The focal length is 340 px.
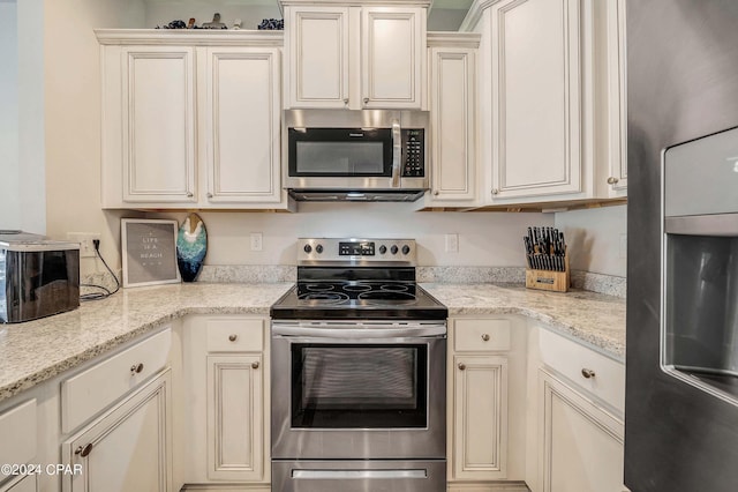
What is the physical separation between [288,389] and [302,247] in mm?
877

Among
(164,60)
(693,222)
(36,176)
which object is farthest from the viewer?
(164,60)

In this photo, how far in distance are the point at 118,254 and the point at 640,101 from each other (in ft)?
7.64

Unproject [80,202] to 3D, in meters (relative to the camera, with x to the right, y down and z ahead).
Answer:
(-1.41, -0.21, 1.68)

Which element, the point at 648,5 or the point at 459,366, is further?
the point at 459,366

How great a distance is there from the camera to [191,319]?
4.94 ft

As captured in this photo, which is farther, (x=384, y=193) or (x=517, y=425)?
(x=384, y=193)

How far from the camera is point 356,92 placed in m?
1.77

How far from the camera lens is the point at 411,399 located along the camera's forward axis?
1491 millimetres

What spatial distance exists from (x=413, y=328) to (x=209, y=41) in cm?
180

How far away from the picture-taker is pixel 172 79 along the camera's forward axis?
1.83m

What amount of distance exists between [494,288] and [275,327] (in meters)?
1.23

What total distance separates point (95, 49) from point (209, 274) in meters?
1.31

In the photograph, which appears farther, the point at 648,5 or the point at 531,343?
the point at 531,343

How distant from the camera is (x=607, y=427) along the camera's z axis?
1046 millimetres

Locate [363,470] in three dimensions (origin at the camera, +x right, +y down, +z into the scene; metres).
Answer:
(-0.02, 0.96, 1.46)

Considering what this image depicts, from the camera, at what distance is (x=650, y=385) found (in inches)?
23.2

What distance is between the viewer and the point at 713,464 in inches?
19.1

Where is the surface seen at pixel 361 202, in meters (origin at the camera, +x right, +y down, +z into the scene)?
(-0.05, -0.27, 2.16)

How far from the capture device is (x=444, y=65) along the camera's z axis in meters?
1.84

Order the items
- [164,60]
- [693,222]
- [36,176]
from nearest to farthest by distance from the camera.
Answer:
[693,222]
[36,176]
[164,60]

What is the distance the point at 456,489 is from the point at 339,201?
62.6 inches

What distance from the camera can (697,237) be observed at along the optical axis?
1.81 feet
